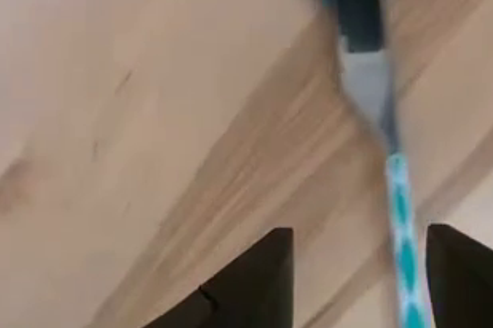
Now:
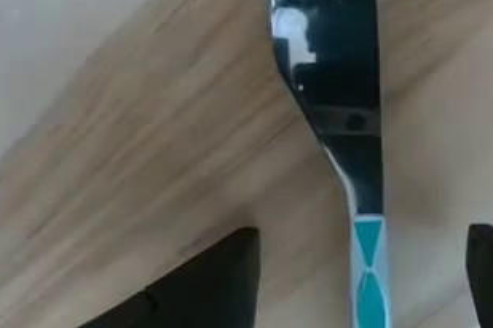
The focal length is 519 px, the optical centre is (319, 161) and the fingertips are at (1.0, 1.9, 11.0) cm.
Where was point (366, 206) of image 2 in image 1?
[392, 149]
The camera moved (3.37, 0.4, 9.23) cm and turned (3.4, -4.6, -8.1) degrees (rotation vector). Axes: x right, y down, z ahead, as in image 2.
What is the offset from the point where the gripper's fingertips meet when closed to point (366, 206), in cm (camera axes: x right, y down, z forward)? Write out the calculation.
In image 1: (392, 149)
Lens distortion: small
Without the rotation = (392, 149) rotated by (-3.4, 4.6, 8.1) degrees = (434, 193)
Disparity in x = 434 - 366 = 68 px
Pixels from centre = 434 - 319 = 115 px
Depth = (focal length · move right - pixels from centre · move ahead) / disparity = (519 · 3.37 - 115 · 9.23) / 68 = (1749.03 - 1061.45) / 68 = 687.58 / 68 = 10.1 cm
Right of the camera = (x - centre x) · depth / focal length = (366 - 319) · 10.1 / 519 = 0.9 cm
Down from the camera = (y - centre y) · depth / focal length = (206 - 161) · 10.1 / 519 = 0.9 cm
Offset = (right, down, depth) - fingertips = (0.9, 0.9, 10.1) - (1.0, 1.9, 11.0) = (-0.1, -1.0, -0.9) cm
Between the fingers? maybe
